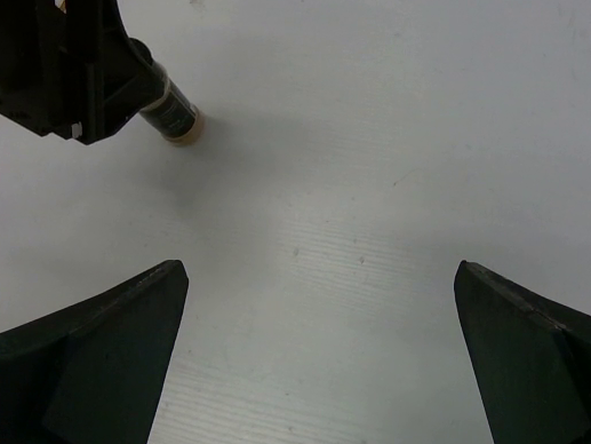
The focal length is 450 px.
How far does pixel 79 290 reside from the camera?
1.264 feet

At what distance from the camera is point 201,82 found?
0.41m

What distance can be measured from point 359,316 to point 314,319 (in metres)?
0.03

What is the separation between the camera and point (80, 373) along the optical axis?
0.09m

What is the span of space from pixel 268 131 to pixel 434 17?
0.18 meters

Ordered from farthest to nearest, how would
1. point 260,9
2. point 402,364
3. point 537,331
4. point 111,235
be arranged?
point 260,9
point 111,235
point 402,364
point 537,331

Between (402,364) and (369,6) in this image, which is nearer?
(402,364)

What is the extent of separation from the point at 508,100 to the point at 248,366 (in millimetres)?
299

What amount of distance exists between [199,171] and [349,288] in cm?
16.4

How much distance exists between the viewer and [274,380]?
1.115ft

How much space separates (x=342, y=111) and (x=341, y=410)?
0.24 meters

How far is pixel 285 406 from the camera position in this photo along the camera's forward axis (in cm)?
33.4

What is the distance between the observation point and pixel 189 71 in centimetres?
42.1

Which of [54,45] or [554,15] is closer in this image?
[54,45]

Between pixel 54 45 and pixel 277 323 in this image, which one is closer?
pixel 54 45

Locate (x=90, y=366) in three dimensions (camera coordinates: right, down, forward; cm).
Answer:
(-4.1, 2.9, 9.3)

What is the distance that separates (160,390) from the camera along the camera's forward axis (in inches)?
5.21

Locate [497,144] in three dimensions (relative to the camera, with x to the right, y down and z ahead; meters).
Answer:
(0.164, -0.062, 0.354)

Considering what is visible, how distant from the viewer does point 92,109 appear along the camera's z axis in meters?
0.25

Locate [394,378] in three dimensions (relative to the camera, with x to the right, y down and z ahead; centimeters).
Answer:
(7.2, 11.3, 32.6)

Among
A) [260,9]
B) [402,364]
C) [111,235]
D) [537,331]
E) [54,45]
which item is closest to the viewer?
[537,331]

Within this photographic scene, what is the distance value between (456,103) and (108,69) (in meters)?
0.27

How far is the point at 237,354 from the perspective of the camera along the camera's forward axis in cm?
34.9
